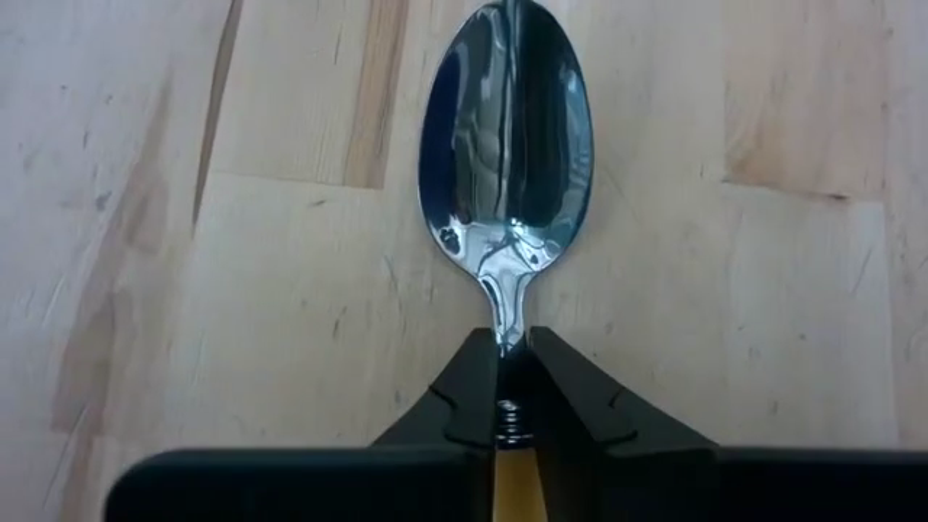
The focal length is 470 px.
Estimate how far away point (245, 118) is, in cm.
10.4
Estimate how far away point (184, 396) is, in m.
0.10
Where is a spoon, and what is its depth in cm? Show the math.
Pixel: (508, 128)
Endpoints: (427, 224), (580, 224)
Span in the image = 580 - 427 = 153 px
True span ≈ 3.3 cm
Distance from the camera = focal length · true span / span in the image = 470 · 3.3 / 153 = 10.1 cm
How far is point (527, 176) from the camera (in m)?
0.10
